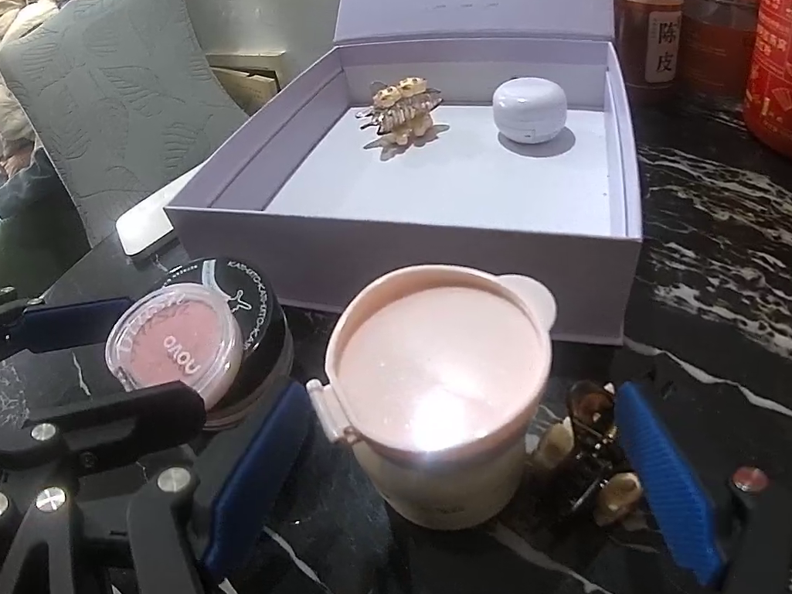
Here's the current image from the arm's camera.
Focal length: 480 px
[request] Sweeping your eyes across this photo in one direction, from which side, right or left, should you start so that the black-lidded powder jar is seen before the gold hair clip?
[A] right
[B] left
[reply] B
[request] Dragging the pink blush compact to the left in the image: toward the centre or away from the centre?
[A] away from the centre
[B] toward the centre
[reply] A
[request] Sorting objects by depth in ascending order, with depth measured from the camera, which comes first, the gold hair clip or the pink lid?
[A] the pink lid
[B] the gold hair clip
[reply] A
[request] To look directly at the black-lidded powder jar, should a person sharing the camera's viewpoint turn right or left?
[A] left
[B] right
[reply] A
